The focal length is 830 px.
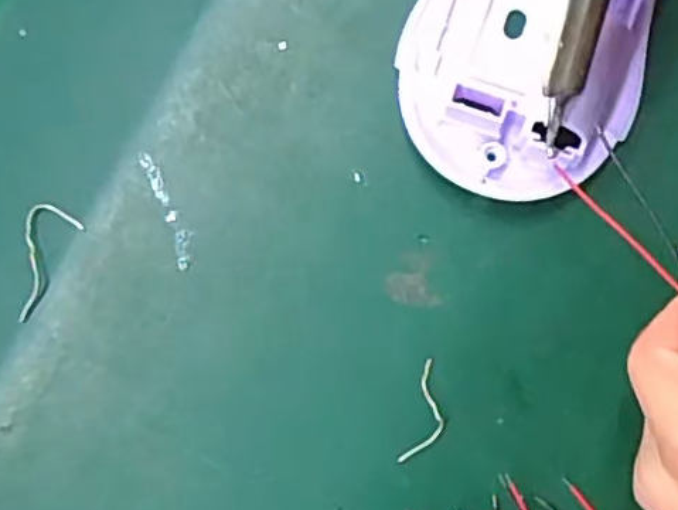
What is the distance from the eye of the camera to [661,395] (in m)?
0.169

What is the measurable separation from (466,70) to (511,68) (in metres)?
0.012

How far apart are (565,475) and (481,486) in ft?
0.070

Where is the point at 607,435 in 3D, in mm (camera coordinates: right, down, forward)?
(68, 45, 206)

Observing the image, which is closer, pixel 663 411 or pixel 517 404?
pixel 663 411

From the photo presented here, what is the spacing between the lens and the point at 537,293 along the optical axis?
215 mm

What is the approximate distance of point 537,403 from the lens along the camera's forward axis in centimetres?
20.8

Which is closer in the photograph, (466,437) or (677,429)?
(677,429)

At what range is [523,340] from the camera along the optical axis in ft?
0.696

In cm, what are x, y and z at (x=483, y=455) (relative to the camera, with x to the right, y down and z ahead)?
(3.6, 5.0, 20.6)

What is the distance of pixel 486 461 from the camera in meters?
0.205

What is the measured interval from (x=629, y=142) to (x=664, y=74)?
0.87 inches

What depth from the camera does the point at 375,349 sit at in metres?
0.211

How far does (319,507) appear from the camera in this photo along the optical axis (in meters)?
0.204

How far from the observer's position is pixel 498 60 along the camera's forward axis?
8.77 inches

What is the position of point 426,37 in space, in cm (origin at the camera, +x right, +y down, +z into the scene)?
(2.3, -5.8, 22.2)

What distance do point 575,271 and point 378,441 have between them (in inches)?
2.66

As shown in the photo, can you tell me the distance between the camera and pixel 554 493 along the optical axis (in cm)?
20.5

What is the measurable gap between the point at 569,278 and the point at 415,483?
6.6cm
